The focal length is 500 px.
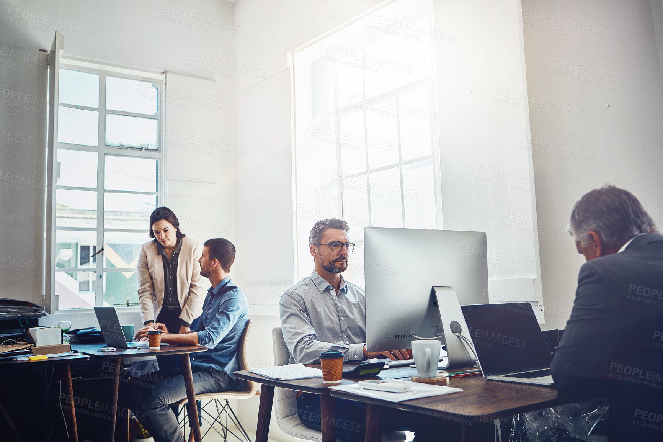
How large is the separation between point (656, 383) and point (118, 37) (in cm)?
491

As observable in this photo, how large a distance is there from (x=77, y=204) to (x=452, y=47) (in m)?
3.44

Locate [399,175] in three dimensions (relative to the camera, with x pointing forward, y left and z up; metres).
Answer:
(3.57, -0.48, 0.32)

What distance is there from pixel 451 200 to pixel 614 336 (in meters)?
1.62

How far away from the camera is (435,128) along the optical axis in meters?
3.30

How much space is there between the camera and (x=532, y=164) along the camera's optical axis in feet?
8.20

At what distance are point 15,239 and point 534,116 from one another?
3.97m

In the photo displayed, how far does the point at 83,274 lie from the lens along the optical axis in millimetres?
4434

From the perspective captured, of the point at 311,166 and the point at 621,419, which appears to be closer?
the point at 621,419

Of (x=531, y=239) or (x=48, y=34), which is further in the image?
(x=48, y=34)

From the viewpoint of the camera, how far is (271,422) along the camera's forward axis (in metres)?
4.01

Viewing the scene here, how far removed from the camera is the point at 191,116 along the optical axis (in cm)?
498

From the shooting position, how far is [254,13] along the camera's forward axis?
4.94 m

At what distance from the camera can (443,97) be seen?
2.97m

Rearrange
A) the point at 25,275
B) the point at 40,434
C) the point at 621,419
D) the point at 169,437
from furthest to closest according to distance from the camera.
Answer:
the point at 25,275, the point at 40,434, the point at 169,437, the point at 621,419

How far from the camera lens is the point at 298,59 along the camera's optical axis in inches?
170

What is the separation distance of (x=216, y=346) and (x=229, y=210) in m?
2.12

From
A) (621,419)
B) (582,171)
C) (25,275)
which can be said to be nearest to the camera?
(621,419)

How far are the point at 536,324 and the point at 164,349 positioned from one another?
202 cm

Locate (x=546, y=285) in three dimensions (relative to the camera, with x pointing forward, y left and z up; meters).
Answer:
(2.46, -1.05, -0.31)

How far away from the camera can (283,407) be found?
2229mm

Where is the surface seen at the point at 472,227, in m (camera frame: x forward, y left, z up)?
(2.75, -0.77, -0.04)

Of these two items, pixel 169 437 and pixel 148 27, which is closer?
pixel 169 437
